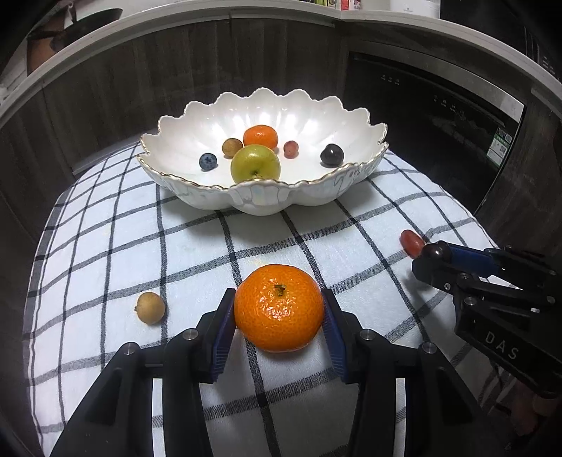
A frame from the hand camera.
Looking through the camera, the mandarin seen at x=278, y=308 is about 9.1 cm away.
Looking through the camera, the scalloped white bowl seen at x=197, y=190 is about 14.1 cm away.
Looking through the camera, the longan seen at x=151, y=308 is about 12.4 cm away.
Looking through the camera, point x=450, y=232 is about 18.5 cm away.
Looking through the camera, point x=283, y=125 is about 31.3 cm away.
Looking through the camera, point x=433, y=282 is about 11.5 cm away.
